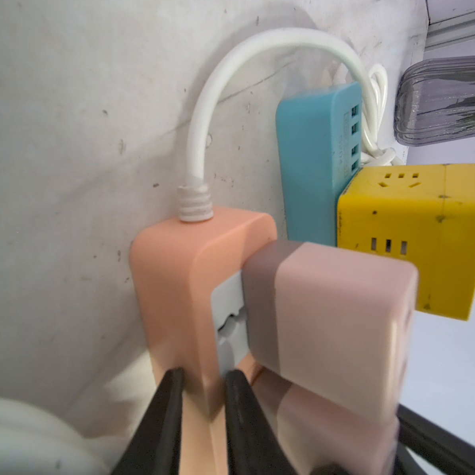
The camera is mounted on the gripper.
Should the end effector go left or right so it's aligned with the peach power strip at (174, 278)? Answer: It's left for the peach power strip at (174, 278).
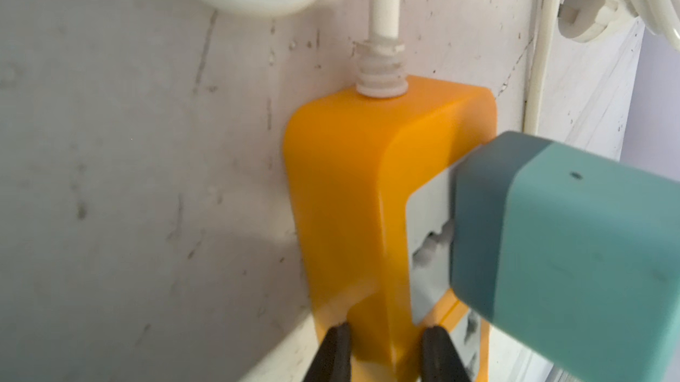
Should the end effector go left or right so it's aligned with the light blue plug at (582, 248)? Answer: It's right for the light blue plug at (582, 248).
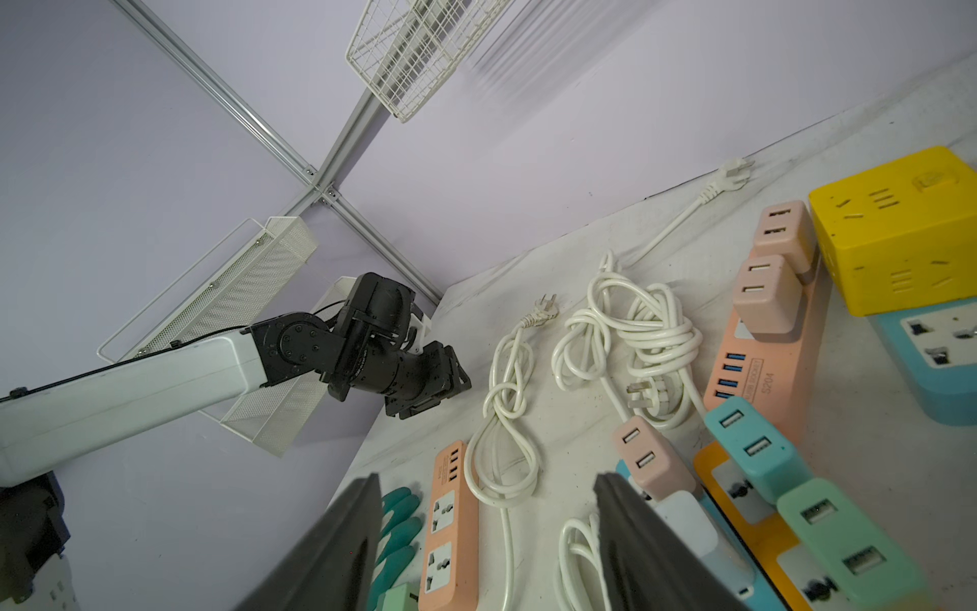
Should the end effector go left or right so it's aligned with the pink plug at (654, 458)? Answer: It's right for the pink plug at (654, 458).
